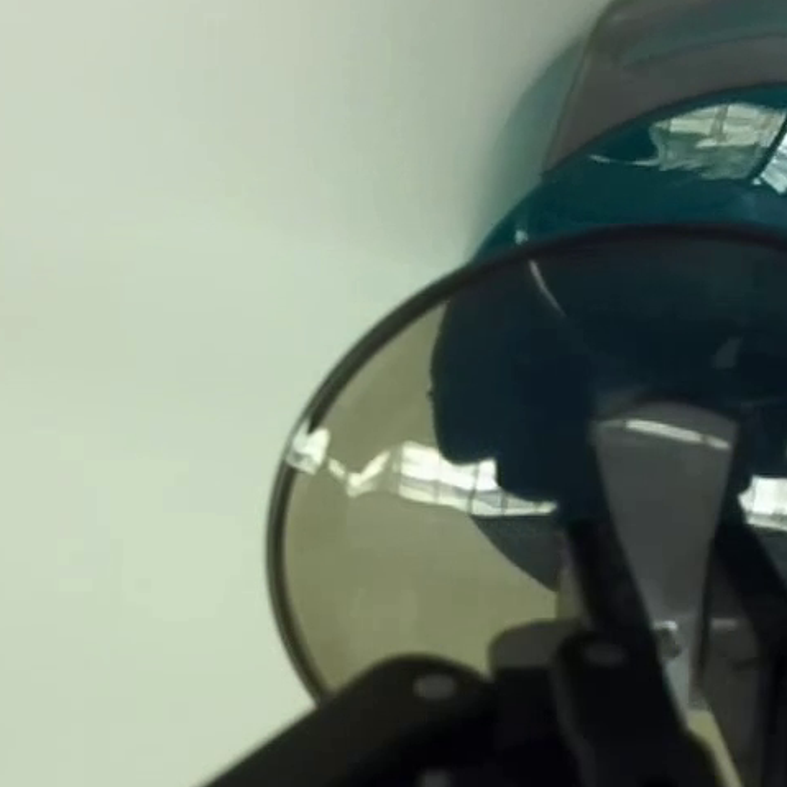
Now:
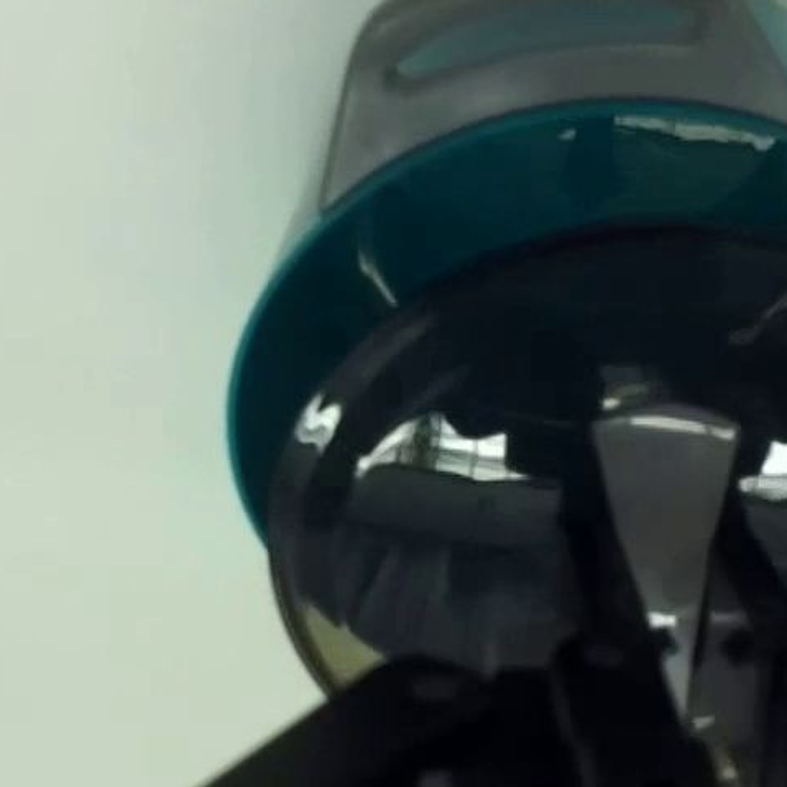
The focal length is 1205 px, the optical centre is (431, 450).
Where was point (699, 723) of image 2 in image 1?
moved
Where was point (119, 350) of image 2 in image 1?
[283, 329]
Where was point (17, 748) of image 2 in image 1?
[128, 722]
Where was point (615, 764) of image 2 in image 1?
on the gripper
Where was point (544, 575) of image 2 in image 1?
moved
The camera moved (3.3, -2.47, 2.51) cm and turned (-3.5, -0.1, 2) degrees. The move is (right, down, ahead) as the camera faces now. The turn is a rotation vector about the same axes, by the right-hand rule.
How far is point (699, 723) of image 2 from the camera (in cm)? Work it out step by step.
Match in image 1: it moved, so can't triangulate
Depth ≈ 15.4 cm
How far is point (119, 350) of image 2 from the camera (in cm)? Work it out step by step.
Match in image 1: (283, 329)
Lens distortion: small
Without the rotation = (283, 329) rotated by (3.5, 0.1, -2) degrees = (279, 259)
Disparity in x = 279 - 119 = 160 px
Pixels from centre = 279 - 431 = -152 px
Depth = (focal length * move right - pixels from centre * move ahead) / disparity = (1205 * 3.3 - (-152) * 2.51) / 160 = (3976.5 - (-381.52)) / 160 = 4358.02 / 160 = 27.2 cm
